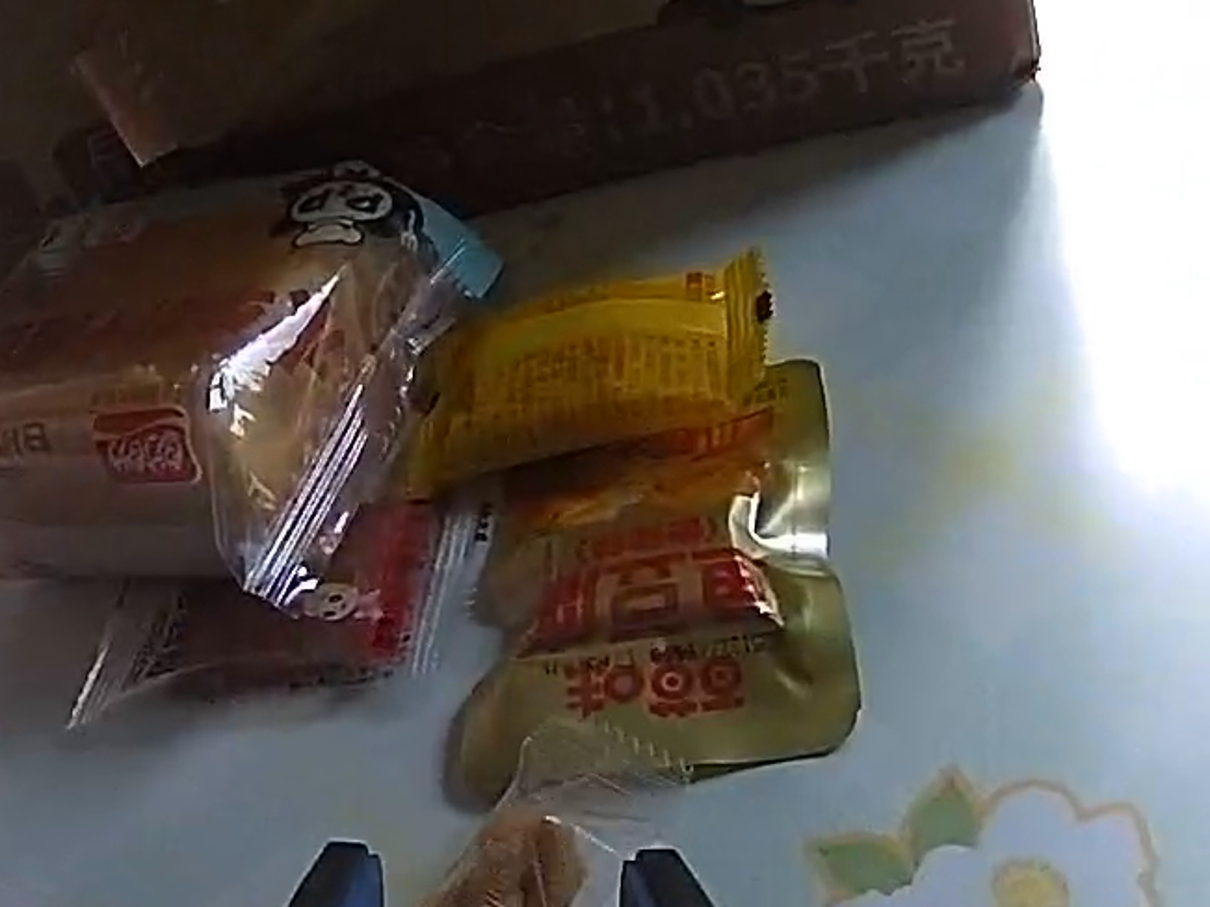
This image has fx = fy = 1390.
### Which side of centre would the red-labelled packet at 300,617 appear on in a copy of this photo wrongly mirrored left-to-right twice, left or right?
left

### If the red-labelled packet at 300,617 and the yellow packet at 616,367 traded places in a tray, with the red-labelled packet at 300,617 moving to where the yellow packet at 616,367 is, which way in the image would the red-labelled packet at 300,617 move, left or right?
right

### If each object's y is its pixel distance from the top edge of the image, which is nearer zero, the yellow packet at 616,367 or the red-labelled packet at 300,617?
the yellow packet

